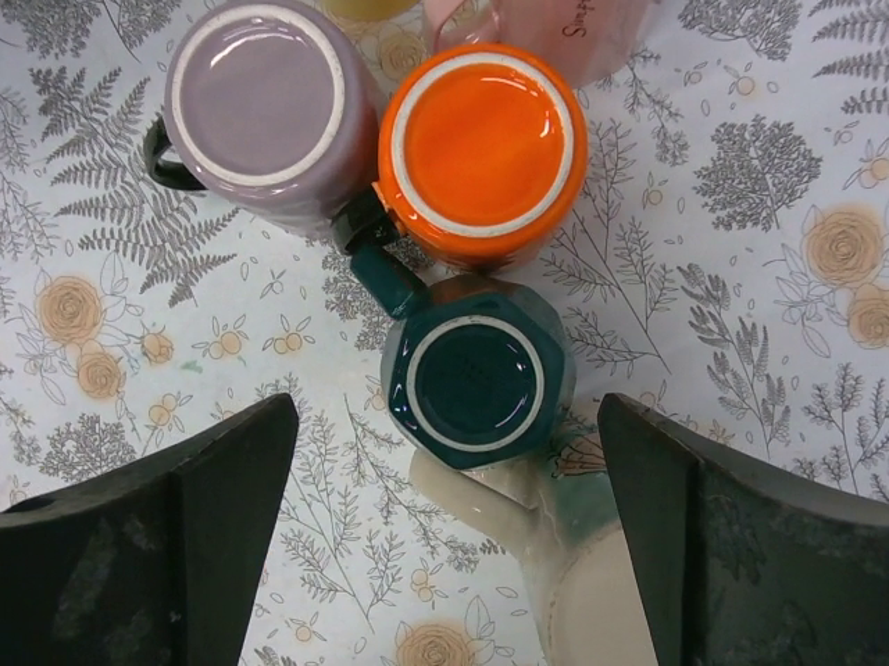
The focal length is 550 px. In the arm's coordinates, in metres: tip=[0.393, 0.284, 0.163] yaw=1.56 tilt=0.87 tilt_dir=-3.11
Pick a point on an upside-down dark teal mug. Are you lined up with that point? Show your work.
Upside-down dark teal mug: pixel (475, 378)
Where the gripper would land if it went straight down: (450, 395)
Error right in the picture ≈ 0.009 m
Error up in the picture ≈ 0.006 m
Picture right, in the arm's axes = (cos(yaw), sin(yaw)) = (cos(1.56), sin(1.56)) = (0.011, 1.000)
Picture up, in the arm's axes = (-sin(yaw), cos(yaw)) = (-1.000, 0.011)
Move = error right × picture right + error up × picture up = 0.009 × (0.011, 1.000) + 0.006 × (-1.000, 0.011) = (-0.006, 0.009) m
Target = tip + move = (0.393, 0.284) + (-0.006, 0.009) = (0.387, 0.293) m
Distance to move = √((-0.006)² + 0.009²) = 0.011 m
Lined up (within 0.02 m)? 0.011 < 0.02, so yes
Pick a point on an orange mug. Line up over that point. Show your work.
Orange mug: pixel (481, 147)
Where the gripper would land if it went straight down: (450, 395)
Error right in the picture ≈ 0.011 m
Error up in the picture ≈ 0.093 m
Picture right, in the arm's axes = (cos(yaw), sin(yaw)) = (cos(1.56), sin(1.56)) = (0.011, 1.000)
Picture up, in the arm's axes = (-sin(yaw), cos(yaw)) = (-1.000, 0.011)
Move = error right × picture right + error up × picture up = 0.011 × (0.011, 1.000) + 0.093 × (-1.000, 0.011) = (-0.093, 0.012) m
Target = tip + move = (0.393, 0.284) + (-0.093, 0.012) = (0.300, 0.296) m
Distance to move = √((-0.093)² + 0.012²) = 0.094 m
Lined up already (within 0.02 m)? 0.094 ≥ 0.02, so no
